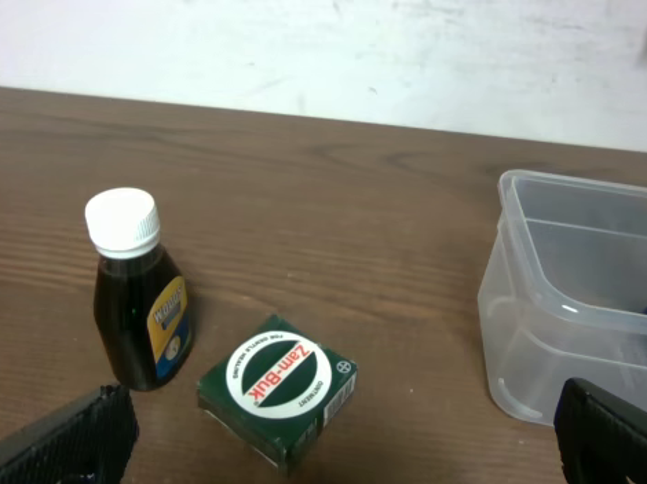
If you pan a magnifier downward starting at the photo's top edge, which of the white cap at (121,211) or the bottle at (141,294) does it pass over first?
The white cap.
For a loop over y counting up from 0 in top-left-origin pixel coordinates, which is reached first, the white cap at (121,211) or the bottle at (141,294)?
The white cap.
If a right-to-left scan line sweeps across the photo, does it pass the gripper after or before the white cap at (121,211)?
Before.
